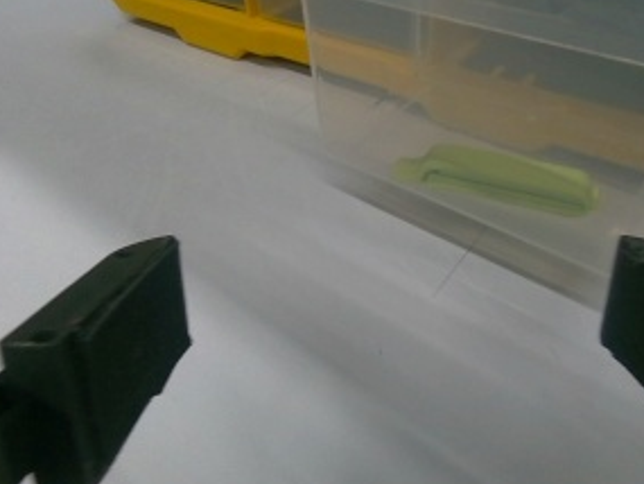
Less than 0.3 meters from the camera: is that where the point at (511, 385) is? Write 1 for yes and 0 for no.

1

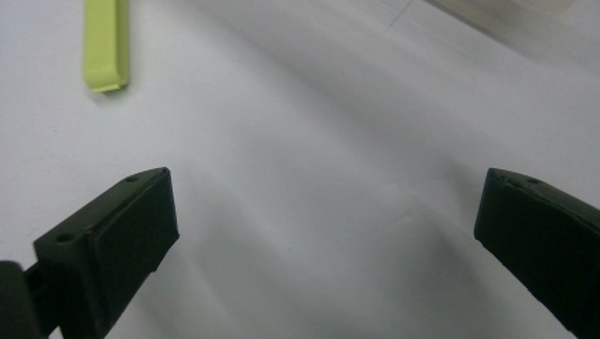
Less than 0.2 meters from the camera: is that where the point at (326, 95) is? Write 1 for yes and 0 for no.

1

